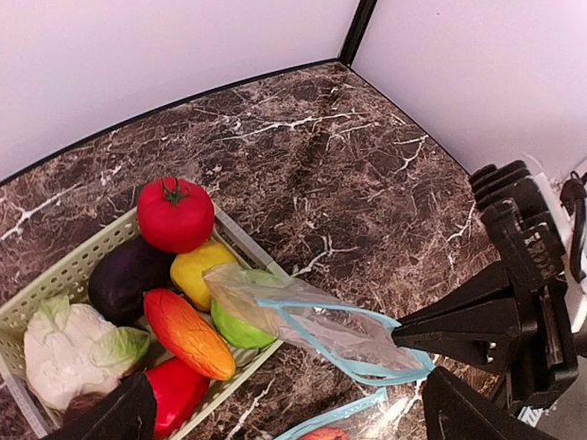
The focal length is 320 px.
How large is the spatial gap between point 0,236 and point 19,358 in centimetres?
20.9

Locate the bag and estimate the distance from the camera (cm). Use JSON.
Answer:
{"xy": [319, 324], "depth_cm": 18.3}

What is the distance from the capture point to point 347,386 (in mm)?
353

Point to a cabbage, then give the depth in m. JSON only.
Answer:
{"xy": [70, 347], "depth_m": 0.237}

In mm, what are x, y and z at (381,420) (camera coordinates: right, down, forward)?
(109, 244, 334)

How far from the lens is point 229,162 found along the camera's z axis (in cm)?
49.4

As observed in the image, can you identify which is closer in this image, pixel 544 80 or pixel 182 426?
pixel 182 426

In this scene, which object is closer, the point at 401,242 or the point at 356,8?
the point at 401,242

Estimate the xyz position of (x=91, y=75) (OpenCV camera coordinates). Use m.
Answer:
(-0.313, -0.227, 0.402)

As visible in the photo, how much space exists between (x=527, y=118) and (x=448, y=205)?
26.4cm

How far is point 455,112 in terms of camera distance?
0.658m

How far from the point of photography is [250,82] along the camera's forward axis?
619 millimetres

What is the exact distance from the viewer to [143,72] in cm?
46.9

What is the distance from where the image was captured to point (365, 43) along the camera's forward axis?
0.758 meters

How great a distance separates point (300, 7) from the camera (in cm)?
57.7

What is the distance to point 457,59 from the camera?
23.19 inches

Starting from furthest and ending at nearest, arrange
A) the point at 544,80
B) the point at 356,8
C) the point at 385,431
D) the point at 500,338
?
the point at 356,8 > the point at 544,80 > the point at 385,431 > the point at 500,338

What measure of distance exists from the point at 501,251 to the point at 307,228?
36.6 centimetres

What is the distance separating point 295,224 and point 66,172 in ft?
1.203
